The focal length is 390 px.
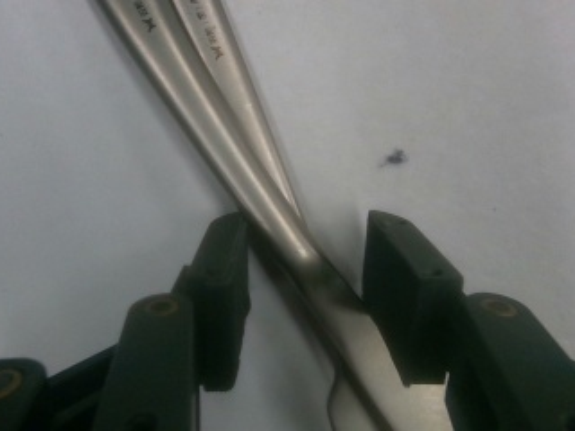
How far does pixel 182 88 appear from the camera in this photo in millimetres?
98

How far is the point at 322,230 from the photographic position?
0.369 feet

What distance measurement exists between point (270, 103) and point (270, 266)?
0.04 metres

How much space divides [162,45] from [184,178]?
0.03 metres

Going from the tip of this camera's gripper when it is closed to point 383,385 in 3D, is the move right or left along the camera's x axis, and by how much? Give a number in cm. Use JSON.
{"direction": "right", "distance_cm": 1.7}

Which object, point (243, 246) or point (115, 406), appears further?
point (243, 246)

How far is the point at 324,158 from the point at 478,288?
0.201 ft

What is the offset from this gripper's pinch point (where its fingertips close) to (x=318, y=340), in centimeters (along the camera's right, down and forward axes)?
(0.5, 3.0, 0.1)

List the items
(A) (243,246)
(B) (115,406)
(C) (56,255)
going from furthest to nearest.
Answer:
(C) (56,255) > (A) (243,246) > (B) (115,406)

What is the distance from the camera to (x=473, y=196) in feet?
0.39

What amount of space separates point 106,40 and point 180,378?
92 millimetres

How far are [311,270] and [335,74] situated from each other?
0.188ft

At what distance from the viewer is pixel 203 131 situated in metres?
0.10

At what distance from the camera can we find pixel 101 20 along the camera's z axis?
0.332 ft

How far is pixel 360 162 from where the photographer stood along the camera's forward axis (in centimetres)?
11.3

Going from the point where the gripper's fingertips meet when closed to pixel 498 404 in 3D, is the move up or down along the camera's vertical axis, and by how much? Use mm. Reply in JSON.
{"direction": "down", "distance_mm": 18}

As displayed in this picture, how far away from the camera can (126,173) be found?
0.10 metres

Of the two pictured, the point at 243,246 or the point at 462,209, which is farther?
the point at 462,209

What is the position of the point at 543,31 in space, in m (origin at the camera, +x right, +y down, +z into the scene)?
(0.076, -0.055, 0.118)

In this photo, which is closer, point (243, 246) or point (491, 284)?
point (243, 246)

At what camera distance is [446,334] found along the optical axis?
7.0cm

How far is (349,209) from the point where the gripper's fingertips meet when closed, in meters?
0.02

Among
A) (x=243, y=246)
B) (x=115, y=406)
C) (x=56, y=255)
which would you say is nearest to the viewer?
(x=115, y=406)

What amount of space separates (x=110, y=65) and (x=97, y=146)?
0.02 metres

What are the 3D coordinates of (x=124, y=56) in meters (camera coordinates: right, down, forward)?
(-0.044, -0.043, 0.103)

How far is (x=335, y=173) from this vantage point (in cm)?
11.2

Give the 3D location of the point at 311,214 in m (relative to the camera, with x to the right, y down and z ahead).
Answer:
(0.007, 0.000, 0.112)
